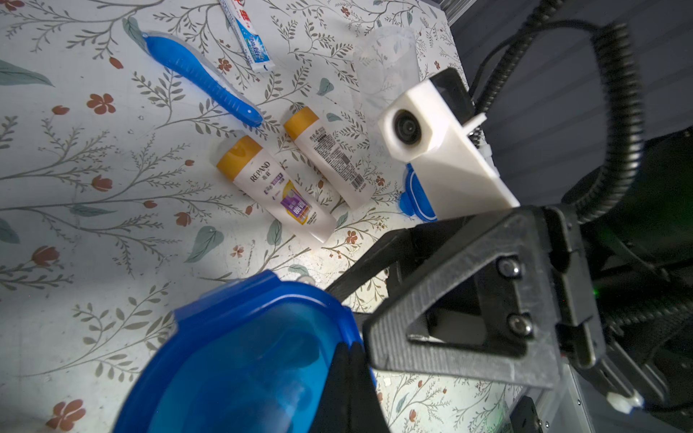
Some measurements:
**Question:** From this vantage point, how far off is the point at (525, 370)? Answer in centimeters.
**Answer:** 8.0

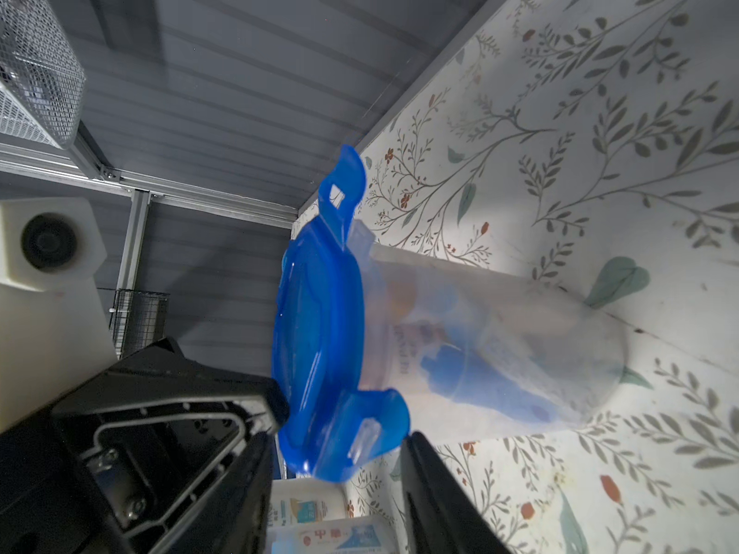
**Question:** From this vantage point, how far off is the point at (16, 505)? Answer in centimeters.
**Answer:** 8.7

